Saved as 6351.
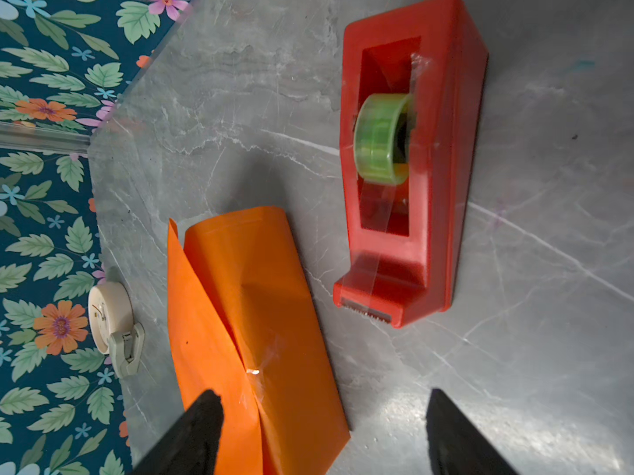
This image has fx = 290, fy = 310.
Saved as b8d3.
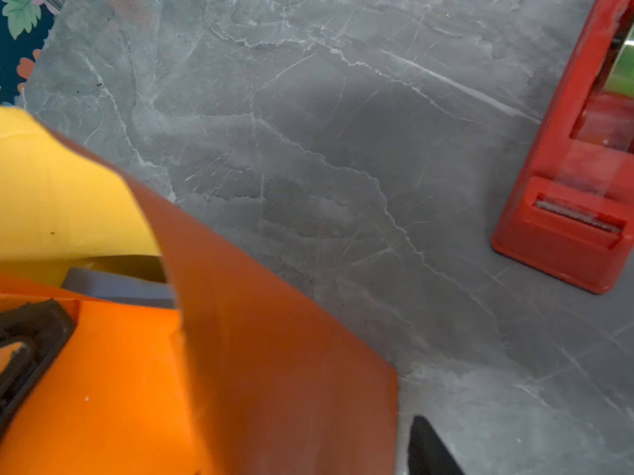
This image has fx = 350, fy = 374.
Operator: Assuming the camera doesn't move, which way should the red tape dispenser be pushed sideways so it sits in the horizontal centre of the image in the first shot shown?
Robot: left
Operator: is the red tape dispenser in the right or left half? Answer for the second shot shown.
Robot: right
